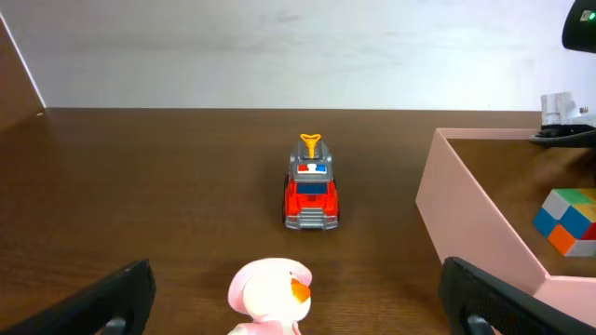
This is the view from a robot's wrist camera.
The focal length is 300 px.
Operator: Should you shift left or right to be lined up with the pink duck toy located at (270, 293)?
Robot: left
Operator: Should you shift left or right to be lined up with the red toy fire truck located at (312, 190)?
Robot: right
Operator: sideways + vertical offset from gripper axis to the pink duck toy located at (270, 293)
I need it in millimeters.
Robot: left: 21 / down: 114
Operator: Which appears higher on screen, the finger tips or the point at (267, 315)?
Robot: the finger tips
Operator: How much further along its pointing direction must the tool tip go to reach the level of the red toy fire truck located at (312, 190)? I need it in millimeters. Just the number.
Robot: 206
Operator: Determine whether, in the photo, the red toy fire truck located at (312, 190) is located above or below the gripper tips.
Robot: above
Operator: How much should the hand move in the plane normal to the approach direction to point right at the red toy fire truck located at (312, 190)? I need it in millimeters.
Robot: right: 14 / down: 90
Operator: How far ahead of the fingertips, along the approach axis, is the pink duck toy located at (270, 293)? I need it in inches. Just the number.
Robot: 3.7
